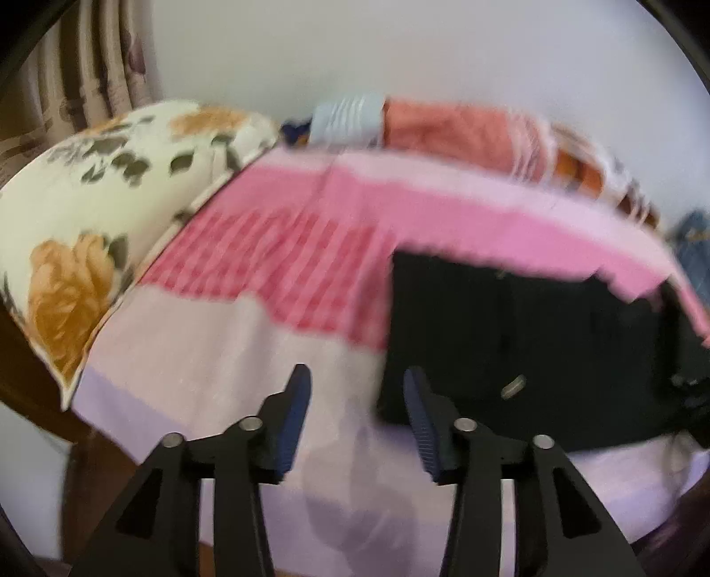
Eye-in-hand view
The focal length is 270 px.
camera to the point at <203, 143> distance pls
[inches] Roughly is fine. 14
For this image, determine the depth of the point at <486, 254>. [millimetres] 300
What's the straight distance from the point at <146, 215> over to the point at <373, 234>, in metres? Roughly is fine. 0.31
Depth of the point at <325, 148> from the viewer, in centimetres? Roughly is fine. 48
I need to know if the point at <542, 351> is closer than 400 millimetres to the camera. yes
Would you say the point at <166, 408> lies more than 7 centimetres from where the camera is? yes
